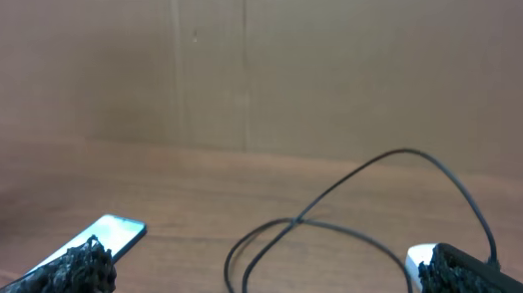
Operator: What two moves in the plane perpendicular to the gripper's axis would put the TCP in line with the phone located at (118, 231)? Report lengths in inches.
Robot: Left by 8.1 in, down by 8.5 in.
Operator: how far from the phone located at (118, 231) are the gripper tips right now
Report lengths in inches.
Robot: 15.7 in.
